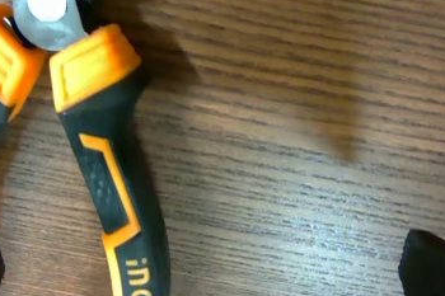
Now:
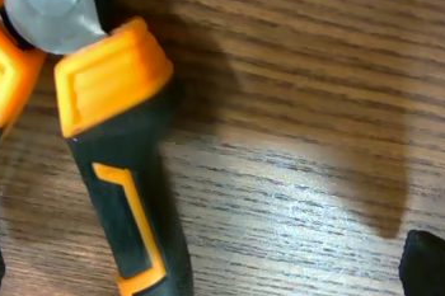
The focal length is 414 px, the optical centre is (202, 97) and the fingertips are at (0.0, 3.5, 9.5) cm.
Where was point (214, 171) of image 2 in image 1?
[184, 151]
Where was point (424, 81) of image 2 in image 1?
[348, 70]
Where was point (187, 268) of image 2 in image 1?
[161, 230]
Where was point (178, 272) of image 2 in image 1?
[152, 230]
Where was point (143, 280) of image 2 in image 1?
[122, 234]
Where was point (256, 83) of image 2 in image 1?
[212, 75]
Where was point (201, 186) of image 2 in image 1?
[174, 164]
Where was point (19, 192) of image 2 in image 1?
[24, 173]
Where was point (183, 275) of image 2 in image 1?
[158, 234]
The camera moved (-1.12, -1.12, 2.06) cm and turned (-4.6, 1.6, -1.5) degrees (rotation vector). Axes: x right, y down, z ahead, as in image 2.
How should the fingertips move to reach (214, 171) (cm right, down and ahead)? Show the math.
In image 1: (184, 151)
Lens distortion: small
Corrected for the turn = (184, 151) rotated by (4.6, -1.6, 1.5) degrees = (172, 117)
Shift in y = 117 - 171 = -54 px
Pixels from centre = 117 - 97 = 20 px
Depth = (focal length * move down - pixels from centre * move ahead) / shift = (414 * (-1.12) - 20 * 2.06) / (-54) = (-463.68 - 41.2) / (-54) = -504.88 / (-54) = 9.3 cm
Right of the camera = (x - centre x) * depth / focal length = (214 - 202) * 9.3 / 414 = 0.3 cm
Down from the camera = (y - centre y) * depth / focal length = (171 - 97) * 9.3 / 414 = 1.7 cm
Offset = (right, down, depth) - fingertips = (0.3, 1.7, 9.3) - (0.0, 3.5, 9.5) = (0.3, -1.8, -0.2) cm
Between the fingers? maybe
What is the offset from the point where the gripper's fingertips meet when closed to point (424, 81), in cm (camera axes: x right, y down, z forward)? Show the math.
In image 1: (348, 70)
Lens distortion: small
Corrected for the turn = (348, 70) rotated by (4.6, -1.6, 1.5) degrees = (337, 40)
Shift in x = 337 - 424 = -87 px
Pixels from centre = 337 - 202 = 135 px
Depth = (focal length * move right - pixels from centre * move ahead) / shift = (414 * (-1.12) - 135 * 2.06) / (-87) = (-463.68 - 278.1) / (-87) = -741.78 / (-87) = 8.5 cm
Right of the camera = (x - centre x) * depth / focal length = (424 - 202) * 8.5 / 414 = 4.6 cm
Down from the camera = (y - centre y) * depth / focal length = (81 - 97) * 8.5 / 414 = -0.3 cm
Offset = (right, down, depth) - fingertips = (4.6, -0.3, 8.5) - (0.0, 3.5, 9.5) = (4.6, -3.8, -1.0) cm
Between the fingers? no
